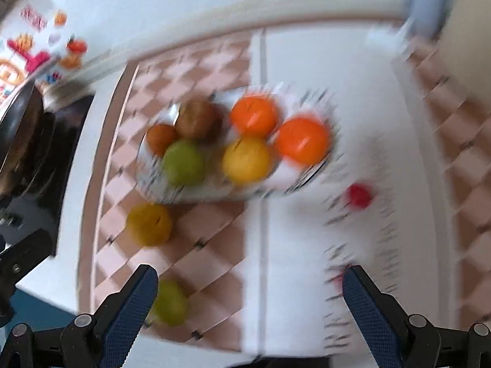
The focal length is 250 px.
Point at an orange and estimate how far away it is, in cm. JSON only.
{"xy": [302, 141], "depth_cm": 26.3}
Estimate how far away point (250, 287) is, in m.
0.292
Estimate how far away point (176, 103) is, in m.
0.408
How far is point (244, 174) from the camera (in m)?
0.280
